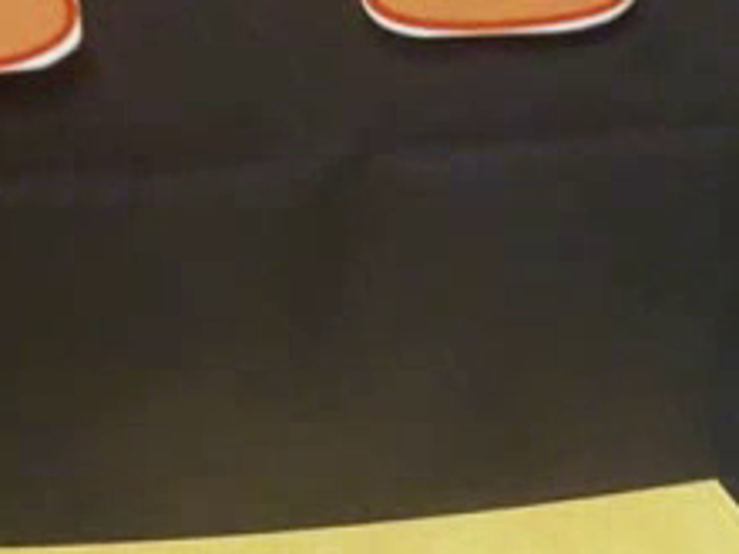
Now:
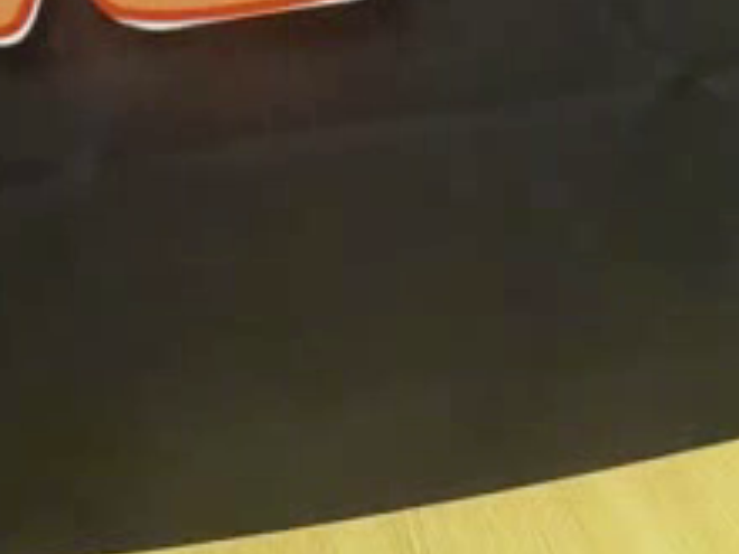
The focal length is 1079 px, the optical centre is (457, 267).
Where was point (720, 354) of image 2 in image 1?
[410, 423]
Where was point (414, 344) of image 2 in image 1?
[105, 384]
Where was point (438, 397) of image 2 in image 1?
[130, 437]
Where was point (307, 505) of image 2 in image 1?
[20, 525]
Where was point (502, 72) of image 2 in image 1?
[173, 138]
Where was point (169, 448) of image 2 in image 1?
out of view
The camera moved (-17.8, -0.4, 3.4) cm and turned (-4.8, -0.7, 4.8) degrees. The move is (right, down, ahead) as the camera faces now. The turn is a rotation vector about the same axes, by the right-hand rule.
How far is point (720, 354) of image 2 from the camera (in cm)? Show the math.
Same point in image 1: (410, 423)
Lens distortion: too large to triangulate
Estimated depth ≈ 65.5 cm
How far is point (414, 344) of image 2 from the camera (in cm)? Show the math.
Same point in image 1: (105, 384)
Lens distortion: too large to triangulate
Estimated depth ≈ 60.6 cm
